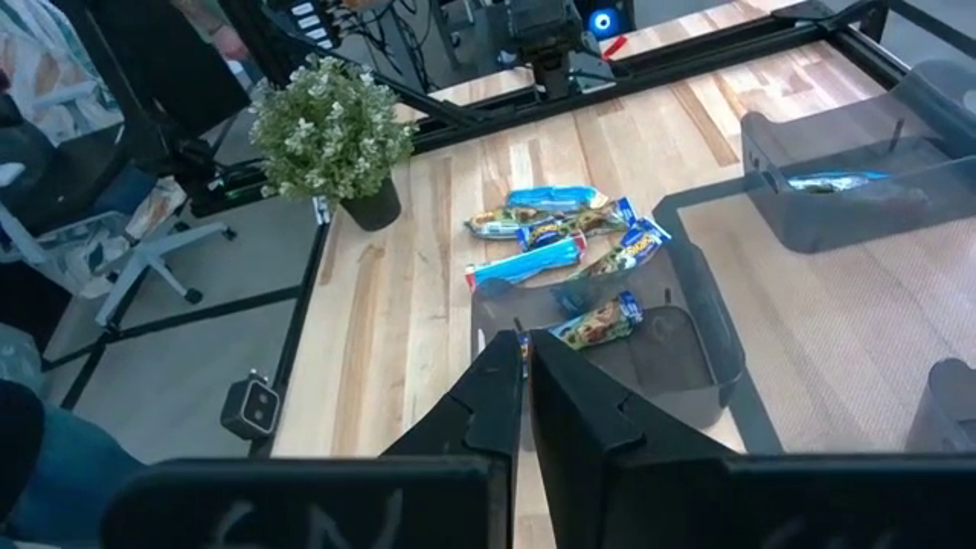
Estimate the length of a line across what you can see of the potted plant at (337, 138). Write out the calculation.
True size ≈ 17.3 cm
Edges: (254, 109), (399, 161)
Size in the image = √((399 - 254)² + (161 - 109)²) = 154 px
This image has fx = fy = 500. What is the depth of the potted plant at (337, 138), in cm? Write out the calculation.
Depth = focal length × true size / size in the image = 500 × 17.3 / 154 = 56.2 cm
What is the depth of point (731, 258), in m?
0.48
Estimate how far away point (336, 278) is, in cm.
63.7
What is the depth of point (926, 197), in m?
0.41
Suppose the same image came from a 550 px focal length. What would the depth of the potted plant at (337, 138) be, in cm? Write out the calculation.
Depth = focal length × true size / size in the image = 550 × 17.3 / 154 = 61.8 cm
